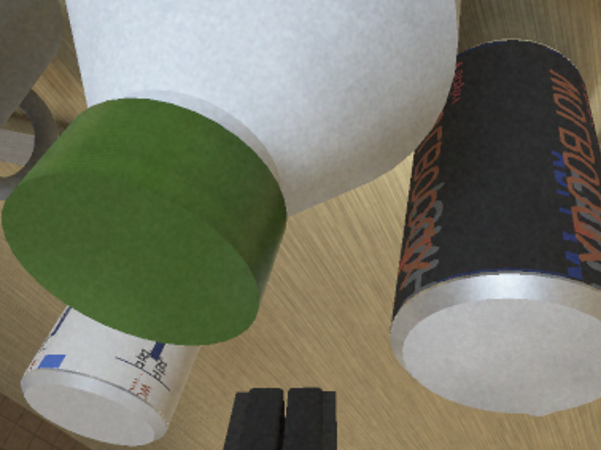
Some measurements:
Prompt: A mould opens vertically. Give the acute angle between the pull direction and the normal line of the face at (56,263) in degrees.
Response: 0

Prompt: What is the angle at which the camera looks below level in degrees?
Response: 42

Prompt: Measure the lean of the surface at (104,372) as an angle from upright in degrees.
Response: 2

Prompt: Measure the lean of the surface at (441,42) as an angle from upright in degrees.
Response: 33

